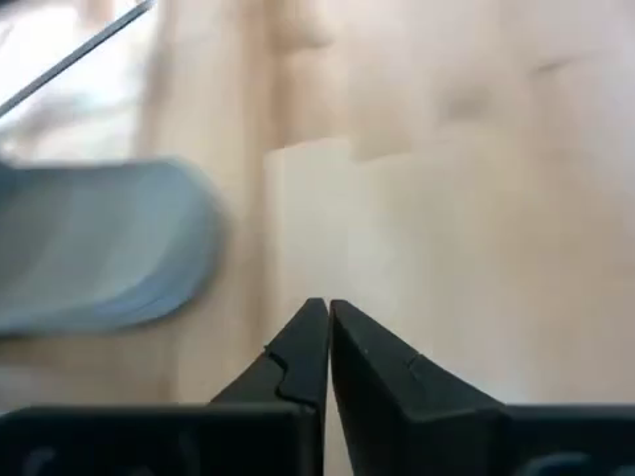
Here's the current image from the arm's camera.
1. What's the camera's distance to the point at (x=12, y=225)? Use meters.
Estimated at 0.218 m.
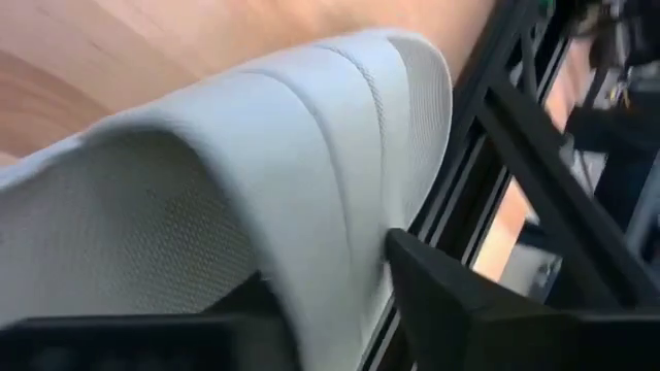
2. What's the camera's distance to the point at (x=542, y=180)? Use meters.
Estimated at 0.163 m.
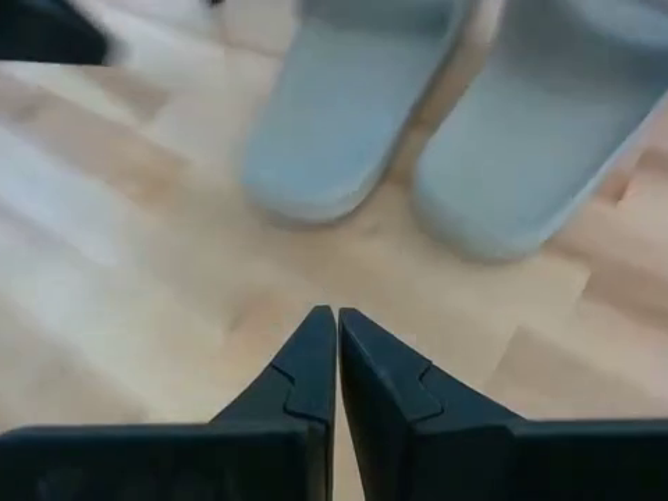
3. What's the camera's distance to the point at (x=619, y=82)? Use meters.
Estimated at 0.251 m.
